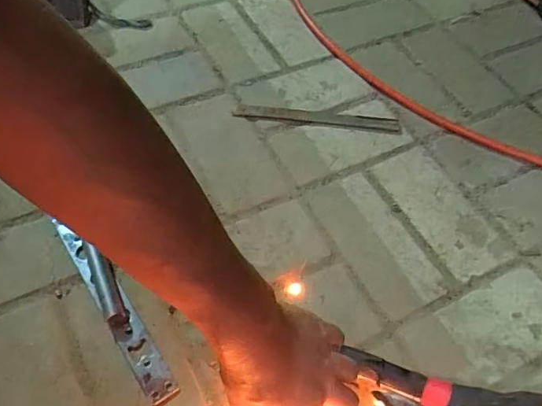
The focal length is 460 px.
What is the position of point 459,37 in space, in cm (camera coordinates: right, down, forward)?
(31.0, -27.2, 76.7)

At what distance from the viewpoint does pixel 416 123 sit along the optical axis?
649 mm

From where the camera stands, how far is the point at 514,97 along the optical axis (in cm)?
70.5

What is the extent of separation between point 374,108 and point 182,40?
316 millimetres

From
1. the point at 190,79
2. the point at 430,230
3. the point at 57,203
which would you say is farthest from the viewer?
the point at 190,79

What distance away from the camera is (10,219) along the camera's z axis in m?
0.512

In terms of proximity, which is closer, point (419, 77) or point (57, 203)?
point (57, 203)

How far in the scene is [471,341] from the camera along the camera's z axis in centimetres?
48.3

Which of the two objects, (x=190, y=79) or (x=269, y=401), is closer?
(x=269, y=401)

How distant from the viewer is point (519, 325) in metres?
0.498

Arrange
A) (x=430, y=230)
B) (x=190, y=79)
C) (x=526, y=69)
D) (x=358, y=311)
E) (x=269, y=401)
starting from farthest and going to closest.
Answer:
(x=526, y=69) > (x=190, y=79) > (x=430, y=230) > (x=358, y=311) > (x=269, y=401)

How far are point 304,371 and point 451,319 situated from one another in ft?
0.812

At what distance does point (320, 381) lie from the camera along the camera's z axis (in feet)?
1.080

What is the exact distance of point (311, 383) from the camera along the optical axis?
0.321 m

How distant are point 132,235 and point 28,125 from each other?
69 millimetres

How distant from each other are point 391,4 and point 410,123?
0.296 m

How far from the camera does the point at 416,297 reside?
1.661ft

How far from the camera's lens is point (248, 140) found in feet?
2.001

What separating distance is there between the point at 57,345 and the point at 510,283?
496 millimetres

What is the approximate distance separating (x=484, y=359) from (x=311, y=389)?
24.6 cm

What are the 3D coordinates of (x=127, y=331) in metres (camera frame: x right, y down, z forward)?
(-0.145, 0.130, 0.454)

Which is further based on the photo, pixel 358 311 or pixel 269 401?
pixel 358 311

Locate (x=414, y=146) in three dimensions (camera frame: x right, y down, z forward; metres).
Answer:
(0.197, -0.077, 0.633)
